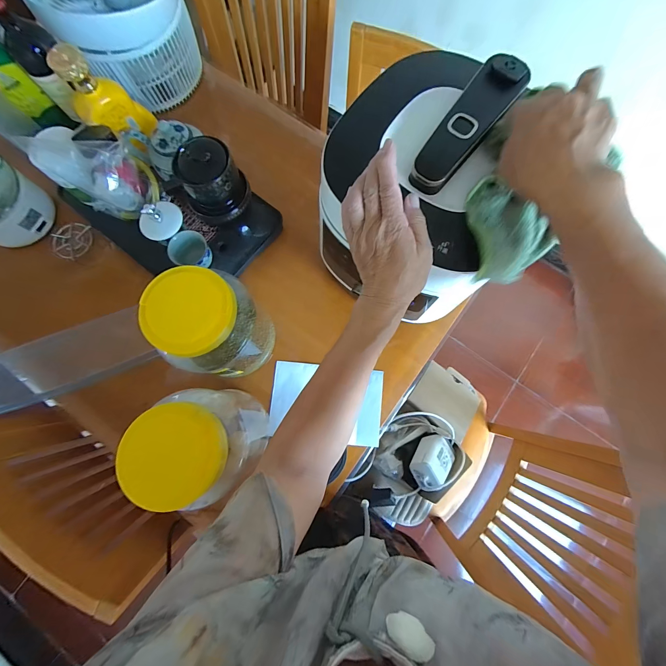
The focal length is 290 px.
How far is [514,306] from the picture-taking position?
1.28 metres

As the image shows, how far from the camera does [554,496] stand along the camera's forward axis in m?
0.64

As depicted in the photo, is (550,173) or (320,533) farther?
(320,533)

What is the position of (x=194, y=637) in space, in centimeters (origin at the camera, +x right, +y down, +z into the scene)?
(-7.7, 16.9, 16.2)

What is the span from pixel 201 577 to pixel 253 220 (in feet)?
1.85

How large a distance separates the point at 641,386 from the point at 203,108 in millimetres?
979

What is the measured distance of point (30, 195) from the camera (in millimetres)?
588

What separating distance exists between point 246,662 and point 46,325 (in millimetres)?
955

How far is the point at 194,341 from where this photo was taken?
14.62 inches

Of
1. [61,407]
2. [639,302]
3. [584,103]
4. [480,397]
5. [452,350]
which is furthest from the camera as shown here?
[452,350]

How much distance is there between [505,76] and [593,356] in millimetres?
326

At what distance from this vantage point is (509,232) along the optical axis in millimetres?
310

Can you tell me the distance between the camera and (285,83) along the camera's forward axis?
90.3cm

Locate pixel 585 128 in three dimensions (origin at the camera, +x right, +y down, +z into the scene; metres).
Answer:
(0.210, -0.169, 0.242)

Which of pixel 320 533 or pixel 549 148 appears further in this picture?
pixel 320 533

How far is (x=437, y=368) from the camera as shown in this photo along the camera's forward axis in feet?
2.84

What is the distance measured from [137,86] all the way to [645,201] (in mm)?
2581

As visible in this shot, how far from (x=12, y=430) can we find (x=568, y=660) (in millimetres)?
854

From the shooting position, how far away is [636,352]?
8.29 inches

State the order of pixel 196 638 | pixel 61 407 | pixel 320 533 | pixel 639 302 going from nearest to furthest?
pixel 196 638
pixel 639 302
pixel 320 533
pixel 61 407

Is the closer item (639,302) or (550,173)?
(639,302)

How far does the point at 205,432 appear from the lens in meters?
0.36

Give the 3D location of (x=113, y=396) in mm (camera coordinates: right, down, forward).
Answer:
(-442, 127, 586)
